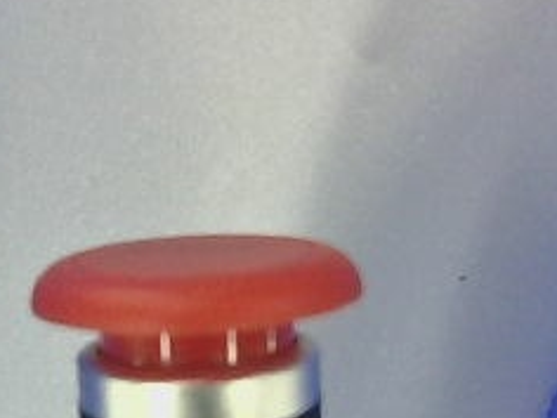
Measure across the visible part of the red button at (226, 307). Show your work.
Physical size ≈ 3.6 cm
Edges: (34, 307), (343, 307)
Apparent size = 343 - 34 = 309 px
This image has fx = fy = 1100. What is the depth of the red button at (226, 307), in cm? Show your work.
Distance = focal length × physical size / apparent size = 1100 × 3.6 / 309 = 12.8 cm
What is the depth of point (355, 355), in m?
0.257
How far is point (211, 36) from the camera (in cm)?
24.3
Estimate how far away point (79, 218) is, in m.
0.247
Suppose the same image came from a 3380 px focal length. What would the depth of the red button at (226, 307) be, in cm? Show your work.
Distance = focal length × physical size / apparent size = 3380 × 3.6 / 309 = 39.4 cm
